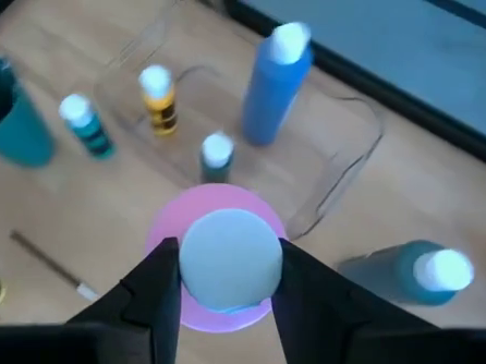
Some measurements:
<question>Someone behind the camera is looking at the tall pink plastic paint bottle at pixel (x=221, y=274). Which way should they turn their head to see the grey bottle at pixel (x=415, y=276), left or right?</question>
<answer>right</answer>
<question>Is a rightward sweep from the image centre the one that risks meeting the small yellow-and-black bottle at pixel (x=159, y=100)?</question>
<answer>no</answer>
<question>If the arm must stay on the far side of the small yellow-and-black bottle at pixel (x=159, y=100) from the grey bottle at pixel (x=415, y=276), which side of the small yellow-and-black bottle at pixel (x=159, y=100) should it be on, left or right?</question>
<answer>left</answer>
